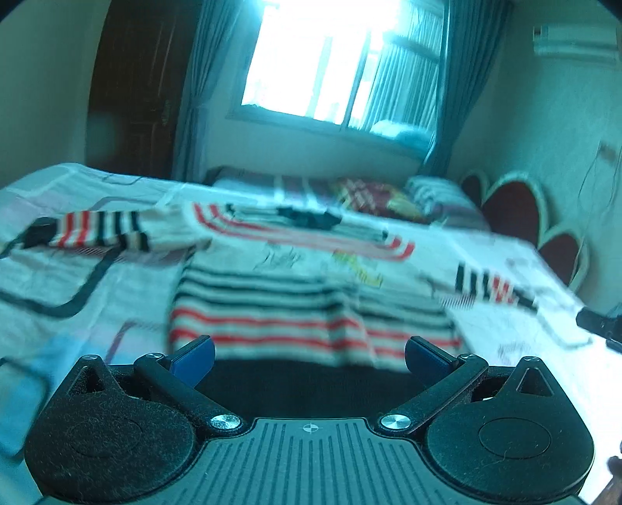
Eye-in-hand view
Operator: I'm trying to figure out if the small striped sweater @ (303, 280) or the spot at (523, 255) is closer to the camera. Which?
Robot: small striped sweater @ (303, 280)
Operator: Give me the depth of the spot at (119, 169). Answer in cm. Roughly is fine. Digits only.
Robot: 175
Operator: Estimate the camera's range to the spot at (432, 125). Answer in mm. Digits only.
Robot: 2112
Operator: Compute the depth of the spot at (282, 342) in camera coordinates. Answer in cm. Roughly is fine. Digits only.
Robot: 35
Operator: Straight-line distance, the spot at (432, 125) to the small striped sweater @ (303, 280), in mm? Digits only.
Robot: 2329
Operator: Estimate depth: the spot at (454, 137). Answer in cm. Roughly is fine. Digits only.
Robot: 197
